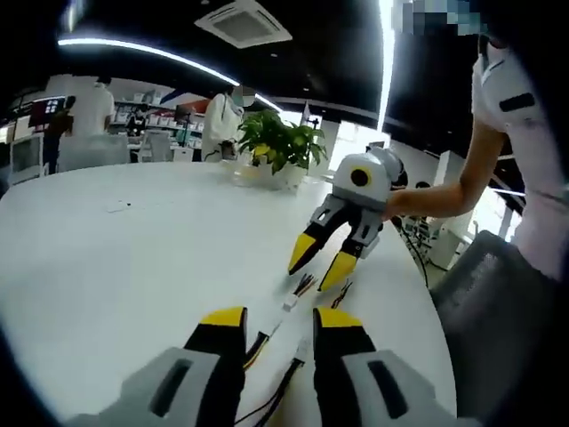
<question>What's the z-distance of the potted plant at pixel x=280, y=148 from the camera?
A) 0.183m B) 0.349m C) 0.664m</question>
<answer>C</answer>
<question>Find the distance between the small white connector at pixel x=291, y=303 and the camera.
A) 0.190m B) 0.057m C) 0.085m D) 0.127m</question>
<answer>A</answer>
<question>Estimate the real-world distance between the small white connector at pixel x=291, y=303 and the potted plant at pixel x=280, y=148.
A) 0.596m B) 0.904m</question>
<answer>A</answer>
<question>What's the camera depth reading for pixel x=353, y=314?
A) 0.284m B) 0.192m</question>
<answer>B</answer>
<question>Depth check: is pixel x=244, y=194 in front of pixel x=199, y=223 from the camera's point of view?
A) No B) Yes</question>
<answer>A</answer>
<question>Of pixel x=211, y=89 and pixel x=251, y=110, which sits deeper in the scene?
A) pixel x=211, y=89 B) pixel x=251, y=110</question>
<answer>B</answer>
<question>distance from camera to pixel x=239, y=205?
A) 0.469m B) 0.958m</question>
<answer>A</answer>
